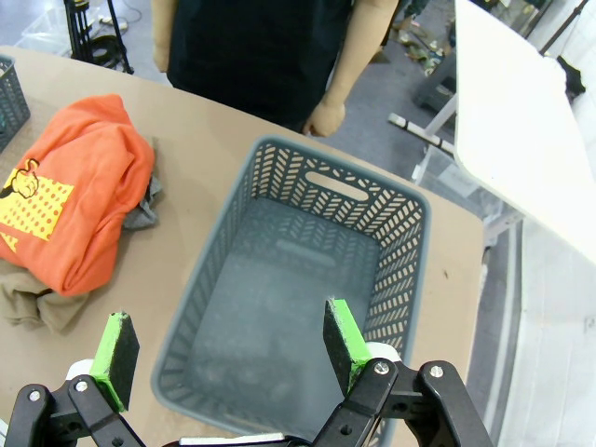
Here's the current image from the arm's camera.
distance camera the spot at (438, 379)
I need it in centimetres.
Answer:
In this image, the depth of the spot at (438, 379) is roughly 8.8 centimetres.
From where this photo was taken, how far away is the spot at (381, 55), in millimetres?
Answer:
From the viewpoint of this photo, the spot at (381, 55) is 2141 millimetres away.
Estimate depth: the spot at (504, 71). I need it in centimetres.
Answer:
The distance between the lens and the spot at (504, 71) is 89.8 centimetres.
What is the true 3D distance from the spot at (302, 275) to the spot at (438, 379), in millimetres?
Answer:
Straight-line distance, the spot at (302, 275) to the spot at (438, 379): 356 millimetres.
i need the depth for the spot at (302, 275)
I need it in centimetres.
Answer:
In camera coordinates, the spot at (302, 275) has a depth of 44.2 centimetres.
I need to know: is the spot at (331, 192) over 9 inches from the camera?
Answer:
yes
